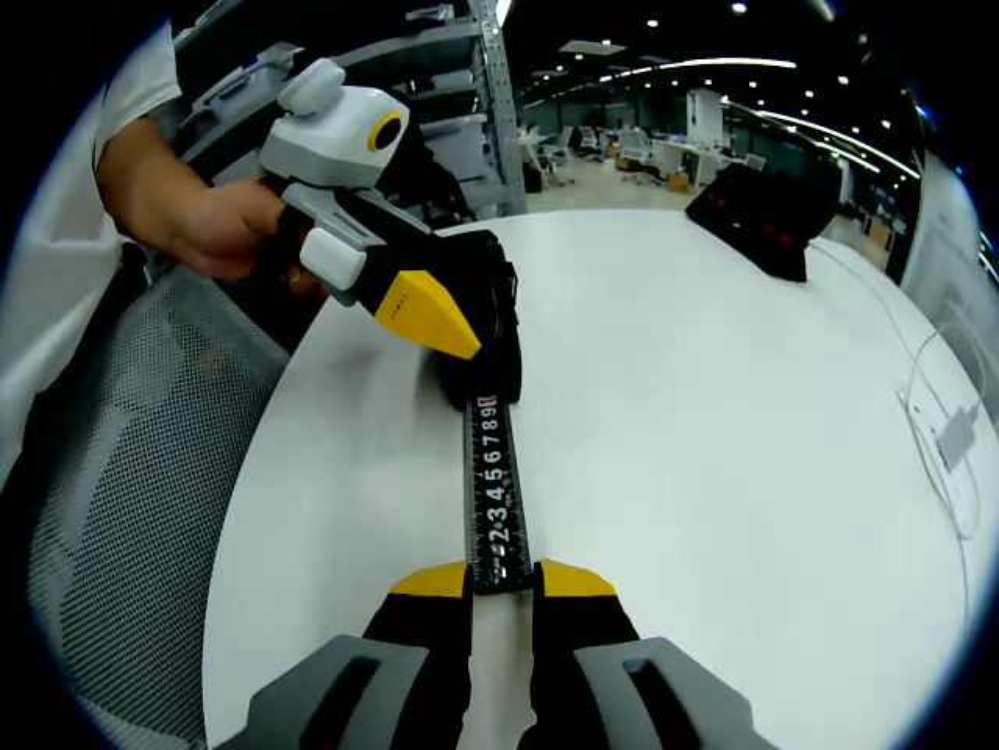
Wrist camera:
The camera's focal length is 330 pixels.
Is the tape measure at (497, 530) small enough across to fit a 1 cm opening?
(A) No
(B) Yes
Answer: (A)
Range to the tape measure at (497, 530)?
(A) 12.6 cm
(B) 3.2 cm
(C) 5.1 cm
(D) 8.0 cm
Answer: (A)
